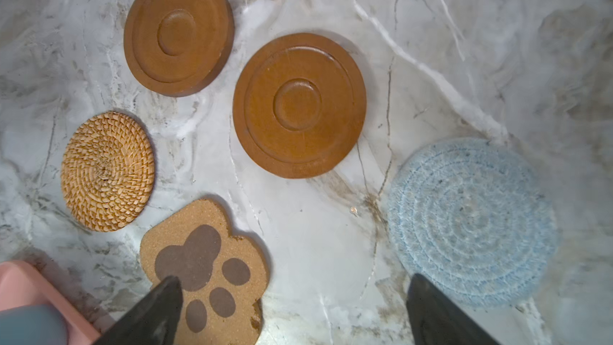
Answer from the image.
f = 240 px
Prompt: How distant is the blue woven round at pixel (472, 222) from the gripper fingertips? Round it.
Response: 6 inches.

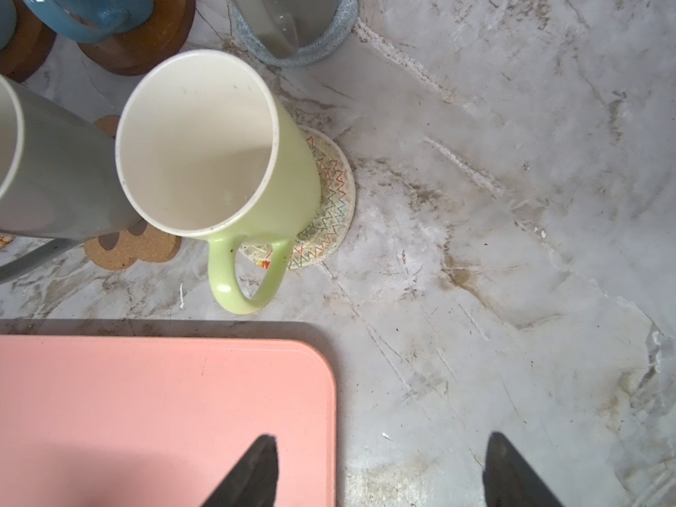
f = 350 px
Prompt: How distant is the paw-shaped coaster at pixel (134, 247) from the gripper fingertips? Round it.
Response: 11 inches.

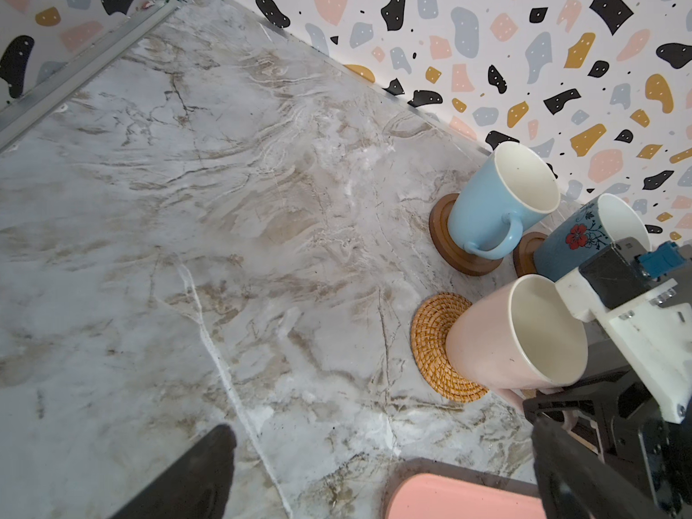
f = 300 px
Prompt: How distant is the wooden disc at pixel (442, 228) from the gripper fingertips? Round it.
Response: 12 inches.

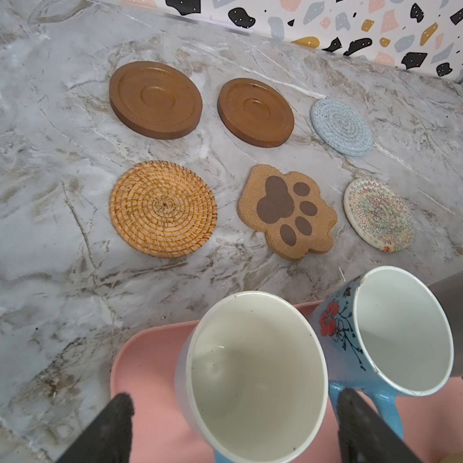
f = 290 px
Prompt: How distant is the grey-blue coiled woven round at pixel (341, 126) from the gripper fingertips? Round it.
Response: 17 inches.

